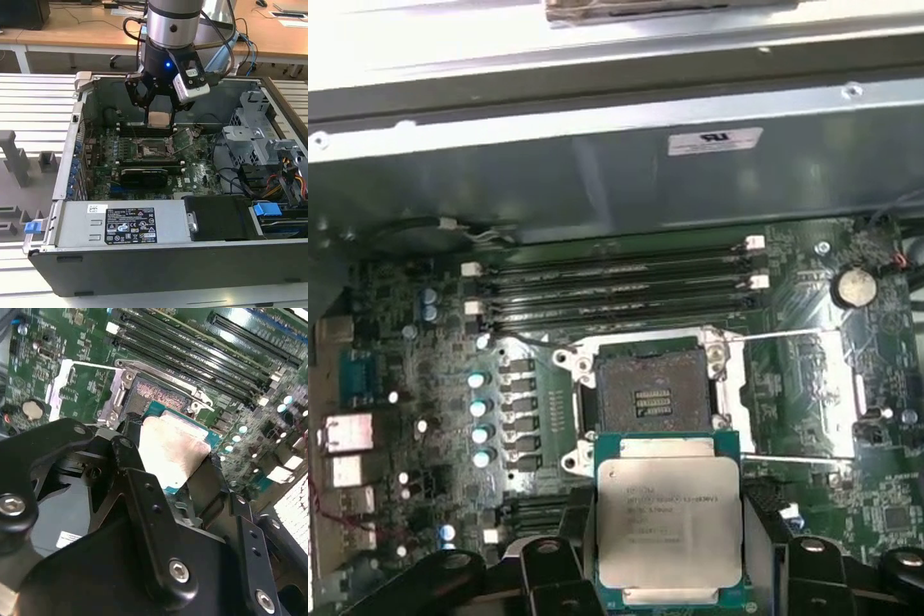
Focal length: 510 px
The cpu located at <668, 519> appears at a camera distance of 14.9 centimetres.
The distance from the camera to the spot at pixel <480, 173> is 18.6 centimetres.
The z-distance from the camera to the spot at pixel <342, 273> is 23.8 centimetres.
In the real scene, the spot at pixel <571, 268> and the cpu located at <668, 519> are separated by 15.9 centimetres, point to point.
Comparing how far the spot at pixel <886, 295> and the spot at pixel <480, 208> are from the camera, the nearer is the spot at pixel <480, 208>.
